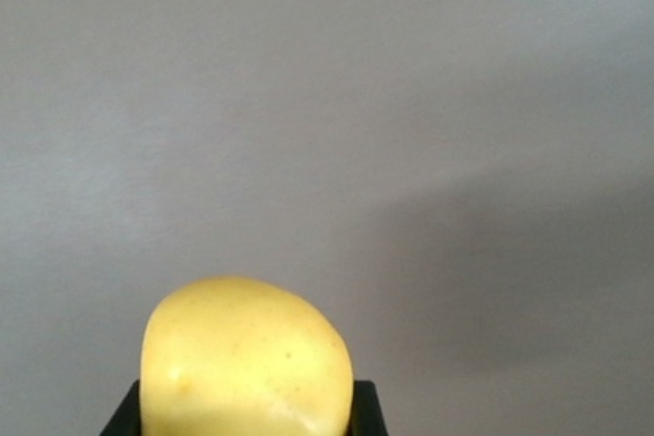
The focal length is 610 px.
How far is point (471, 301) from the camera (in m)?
0.302
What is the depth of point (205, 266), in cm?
32.0
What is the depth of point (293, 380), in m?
0.133
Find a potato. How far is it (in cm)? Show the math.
Location: (241, 414)
Edges: (141, 426), (347, 432)
Size in the image = √((347 − 141)² + (432 − 426)²) = 206 px
True size ≈ 4.6 cm
Distance = focal length × true size ÷ size in the image = 610 × 4.6 ÷ 206 = 13.6 cm
